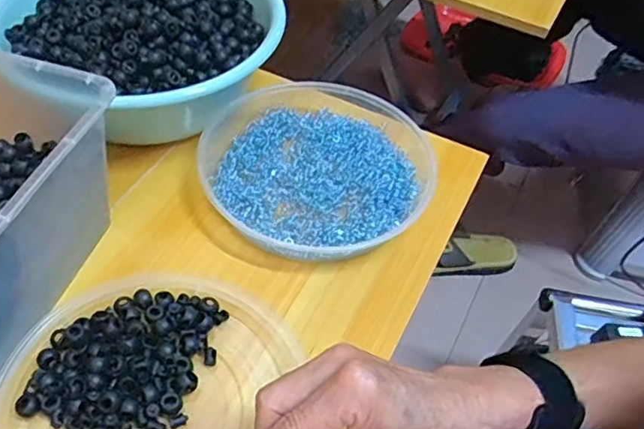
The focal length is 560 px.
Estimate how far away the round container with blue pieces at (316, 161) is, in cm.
56.5
